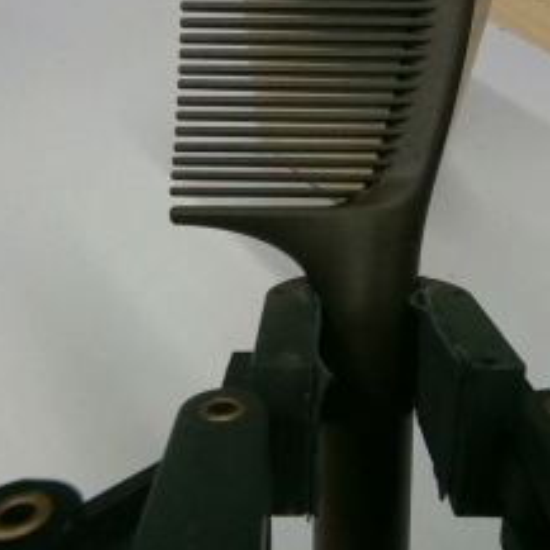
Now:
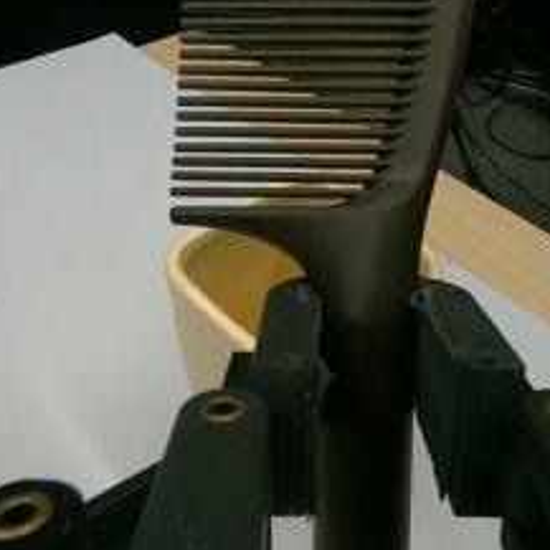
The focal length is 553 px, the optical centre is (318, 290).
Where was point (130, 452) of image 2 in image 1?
hidden
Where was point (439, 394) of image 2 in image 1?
on the gripper
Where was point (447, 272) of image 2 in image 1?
[502, 36]
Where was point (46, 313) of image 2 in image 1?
[110, 63]
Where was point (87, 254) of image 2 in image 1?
[144, 16]
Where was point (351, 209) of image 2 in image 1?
moved
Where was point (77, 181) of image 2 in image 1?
out of view
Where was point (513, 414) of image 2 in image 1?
on the gripper
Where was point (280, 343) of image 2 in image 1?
on the gripper
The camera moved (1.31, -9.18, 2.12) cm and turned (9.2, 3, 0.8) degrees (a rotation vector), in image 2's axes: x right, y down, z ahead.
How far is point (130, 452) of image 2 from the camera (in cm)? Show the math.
Match in image 1: hidden, so can't triangulate
Depth by eye ~ 26.1 cm
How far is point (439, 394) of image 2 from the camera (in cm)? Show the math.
Match in image 1: it moves with the camera, so can't triangulate
Depth by eye ~ 8.3 cm
